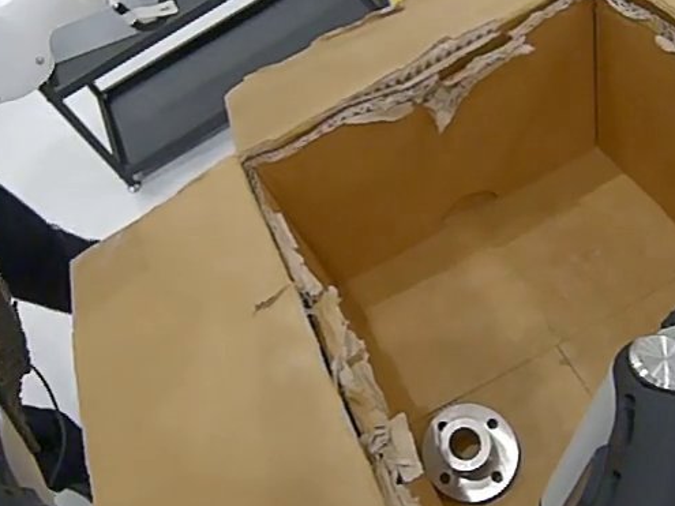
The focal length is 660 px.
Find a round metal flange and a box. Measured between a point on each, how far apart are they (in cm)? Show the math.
Round metal flange: pixel (471, 454), depth ≈ 38.0 cm
Box: pixel (483, 184), depth ≈ 45.4 cm
Difference in the image plane ≈ 15.9 cm
Depth difference = 45.4 − 38.0 = 7.4 cm
Straight-line distance = √(difference in the image plane² + depth difference²) = √(15.9² + 7.4²) = 17.5 cm
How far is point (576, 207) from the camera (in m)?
0.449
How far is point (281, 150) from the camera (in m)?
0.379
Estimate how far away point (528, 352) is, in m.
0.407
